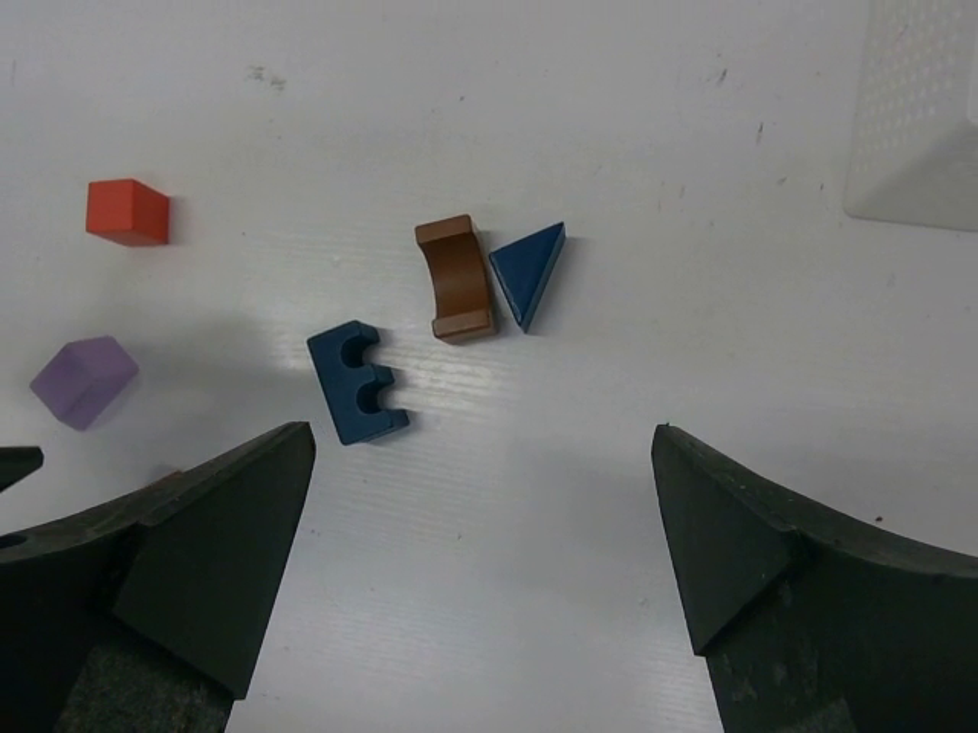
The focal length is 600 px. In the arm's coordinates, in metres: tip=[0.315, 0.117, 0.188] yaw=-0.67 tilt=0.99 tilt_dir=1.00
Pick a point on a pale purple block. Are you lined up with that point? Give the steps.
Pale purple block: at (89, 370)
Where the gripper would land if lowered vertically: (543, 435)
Error right in the picture ≈ -0.249 m
Error up in the picture ≈ 0.035 m
Picture right, in the arm's axes = (cos(yaw), sin(yaw)) = (cos(-0.67), sin(-0.67)) = (0.784, -0.621)
Picture up, in the arm's axes = (-sin(yaw), cos(yaw)) = (0.621, 0.784)
Move = error right × picture right + error up × picture up = -0.249 × (0.784, -0.621) + 0.035 × (0.621, 0.784) = (-0.173, 0.182) m
Goal = tip + move = (0.315, 0.117) + (-0.173, 0.182) = (0.142, 0.299) m
Length of the move = √((-0.173)² + 0.182²) = 0.251 m
Lined up (within 0.02 m)? 0.251 ≥ 0.02, so no
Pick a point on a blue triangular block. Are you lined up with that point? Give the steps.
Blue triangular block: at (524, 263)
Where the gripper would land if lowered vertically: (543, 435)
Error right in the picture ≈ -0.005 m
Error up in the picture ≈ 0.084 m
Picture right, in the arm's axes = (cos(yaw), sin(yaw)) = (cos(-0.67), sin(-0.67)) = (0.784, -0.621)
Picture up, in the arm's axes = (-sin(yaw), cos(yaw)) = (0.621, 0.784)
Move = error right × picture right + error up × picture up = -0.005 × (0.784, -0.621) + 0.084 × (0.621, 0.784) = (0.048, 0.069) m
Goal = tip + move = (0.315, 0.117) + (0.048, 0.069) = (0.363, 0.186) m
Length of the move = √(0.048² + 0.069²) = 0.084 m
Lined up (within 0.02 m)? 0.084 ≥ 0.02, so no
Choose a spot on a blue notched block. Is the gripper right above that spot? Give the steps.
Blue notched block: at (352, 382)
Where the gripper would land if lowered vertically: (543, 435)
Error right in the picture ≈ -0.094 m
Error up in the picture ≈ 0.027 m
Picture right, in the arm's axes = (cos(yaw), sin(yaw)) = (cos(-0.67), sin(-0.67)) = (0.784, -0.621)
Picture up, in the arm's axes = (-sin(yaw), cos(yaw)) = (0.621, 0.784)
Move = error right × picture right + error up × picture up = -0.094 × (0.784, -0.621) + 0.027 × (0.621, 0.784) = (-0.057, 0.080) m
Goal = tip + move = (0.315, 0.117) + (-0.057, 0.080) = (0.258, 0.197) m
Length of the move = √((-0.057)² + 0.080²) = 0.098 m
Lined up (within 0.02 m)? 0.098 ≥ 0.02, so no
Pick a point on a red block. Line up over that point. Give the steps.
Red block: at (127, 213)
Where the gripper would land if lowered vertically: (543, 435)
Error right in the picture ≈ -0.224 m
Error up in the picture ≈ 0.121 m
Picture right, in the arm's axes = (cos(yaw), sin(yaw)) = (cos(-0.67), sin(-0.67)) = (0.784, -0.621)
Picture up, in the arm's axes = (-sin(yaw), cos(yaw)) = (0.621, 0.784)
Move = error right × picture right + error up × picture up = -0.224 × (0.784, -0.621) + 0.121 × (0.621, 0.784) = (-0.100, 0.234) m
Goal = tip + move = (0.315, 0.117) + (-0.100, 0.234) = (0.215, 0.351) m
Length of the move = √((-0.100)² + 0.234²) = 0.254 m
Lined up before moving (within 0.02 m)? 0.254 ≥ 0.02, so no
